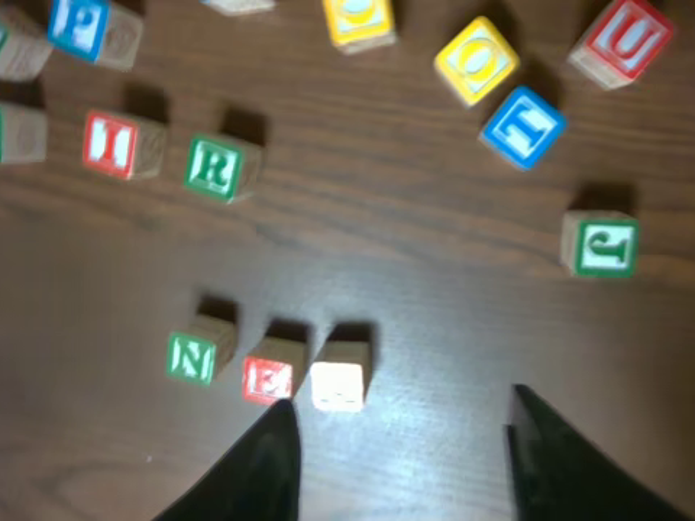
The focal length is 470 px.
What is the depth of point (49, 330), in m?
0.329
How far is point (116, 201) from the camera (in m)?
0.299
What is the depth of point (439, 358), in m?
0.300
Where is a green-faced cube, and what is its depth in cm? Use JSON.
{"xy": [600, 245], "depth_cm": 24.1}
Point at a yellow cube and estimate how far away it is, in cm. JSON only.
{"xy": [477, 60], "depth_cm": 22.6}
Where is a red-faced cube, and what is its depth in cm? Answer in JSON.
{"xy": [624, 41], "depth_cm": 21.7}
